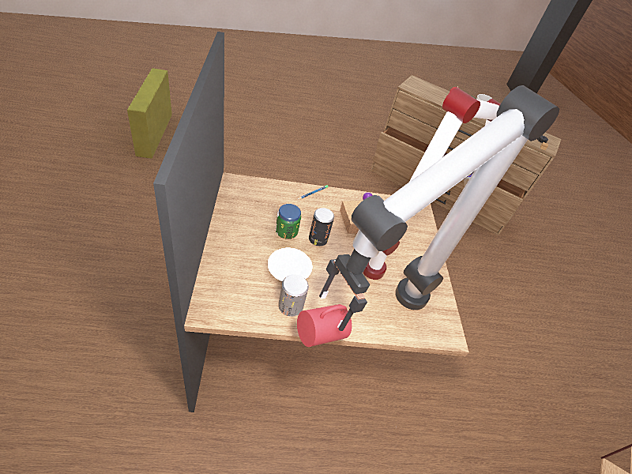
lens-to-mug at (322, 325) distance: 1.01 m
lens-to-plate at (289, 263) distance: 1.33 m
3D dist the plate at (289, 263) to the mug at (322, 325): 0.36 m
camera range to the spot at pixel (602, 347): 2.09 m
